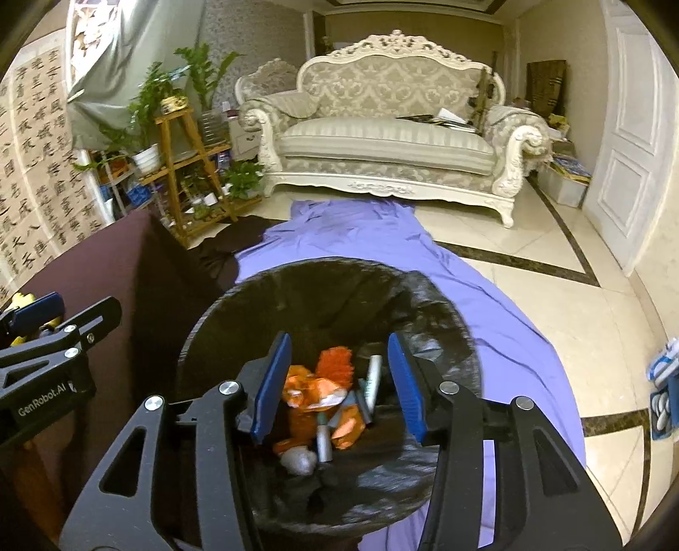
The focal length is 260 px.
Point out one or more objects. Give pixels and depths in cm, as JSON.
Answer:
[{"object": "bin", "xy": [441, 305], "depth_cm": 23.6}]

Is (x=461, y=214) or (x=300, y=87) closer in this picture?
(x=461, y=214)

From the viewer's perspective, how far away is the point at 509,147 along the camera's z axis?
1036 millimetres

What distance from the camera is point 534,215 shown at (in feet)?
4.700

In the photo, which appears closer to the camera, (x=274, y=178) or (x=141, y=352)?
(x=141, y=352)

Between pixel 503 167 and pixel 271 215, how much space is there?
53.53 inches

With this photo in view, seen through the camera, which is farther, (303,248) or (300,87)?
(300,87)

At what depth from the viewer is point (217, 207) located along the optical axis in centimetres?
145.6

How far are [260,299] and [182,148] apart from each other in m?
1.382

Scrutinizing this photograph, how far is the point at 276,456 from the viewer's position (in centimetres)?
25.8

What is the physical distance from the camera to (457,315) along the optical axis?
0.737 ft

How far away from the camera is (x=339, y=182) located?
1491 millimetres

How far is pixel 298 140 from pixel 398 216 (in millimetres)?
730

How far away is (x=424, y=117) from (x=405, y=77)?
14.24 inches

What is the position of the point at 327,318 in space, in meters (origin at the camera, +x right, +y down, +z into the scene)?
(-0.017, 0.056, 0.331)

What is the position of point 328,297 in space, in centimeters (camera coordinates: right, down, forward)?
(-1.5, 2.8, 31.5)

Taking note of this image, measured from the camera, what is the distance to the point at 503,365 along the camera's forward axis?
0.707 m

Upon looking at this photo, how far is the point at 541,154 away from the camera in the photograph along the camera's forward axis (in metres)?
1.010
